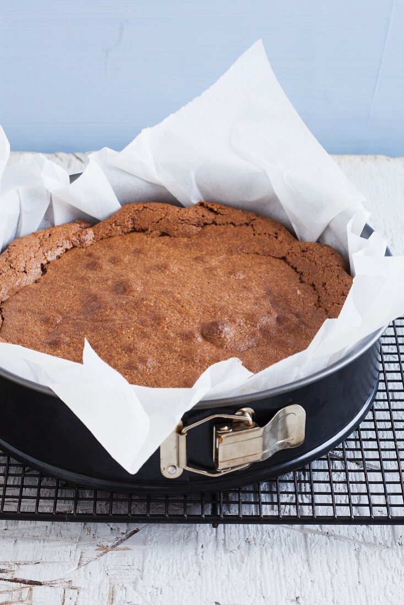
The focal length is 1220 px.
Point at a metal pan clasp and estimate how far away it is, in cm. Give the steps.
Location: (235, 441)
Opposite edges: (160, 460), (305, 424)
Span in pixels = √((305 - 160)² + (460 - 424)²) = 149 px
Physical span ≈ 8.2 cm
Depth = focal length · physical span / span in pixels = 1220 · 8.2 / 149 = 67.1 cm
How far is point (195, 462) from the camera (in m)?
0.678
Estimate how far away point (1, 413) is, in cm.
71.0
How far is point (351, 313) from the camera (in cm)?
67.7
